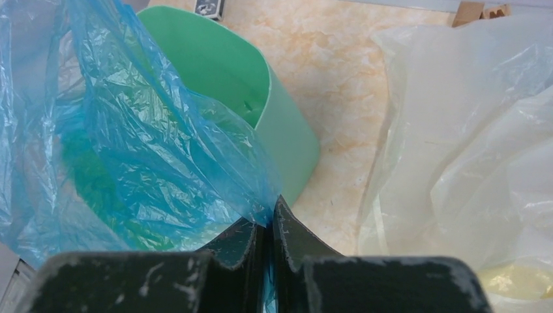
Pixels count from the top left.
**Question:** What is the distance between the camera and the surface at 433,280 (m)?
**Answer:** 0.032 meters

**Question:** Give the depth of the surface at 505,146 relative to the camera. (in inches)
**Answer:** 11.8 inches

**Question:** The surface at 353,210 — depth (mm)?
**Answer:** 431 millimeters

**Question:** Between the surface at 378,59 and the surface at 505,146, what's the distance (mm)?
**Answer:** 233 millimeters

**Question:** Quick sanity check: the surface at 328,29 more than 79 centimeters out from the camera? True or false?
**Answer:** false

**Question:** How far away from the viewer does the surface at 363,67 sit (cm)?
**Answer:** 46.5 centimeters

